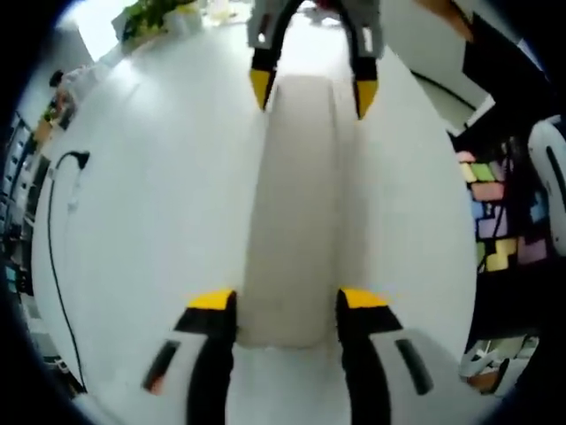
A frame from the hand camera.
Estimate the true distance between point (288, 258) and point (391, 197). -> 10.5 centimetres.
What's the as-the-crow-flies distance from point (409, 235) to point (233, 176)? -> 15.6 centimetres.
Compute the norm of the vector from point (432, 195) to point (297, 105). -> 15.4 centimetres.
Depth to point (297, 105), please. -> 13.5 centimetres.
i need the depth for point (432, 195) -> 14.3 centimetres.
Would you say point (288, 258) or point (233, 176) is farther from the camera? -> Point (233, 176).
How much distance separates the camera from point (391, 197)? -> 14.2 centimetres.
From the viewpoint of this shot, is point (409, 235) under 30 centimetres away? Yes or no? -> Yes.
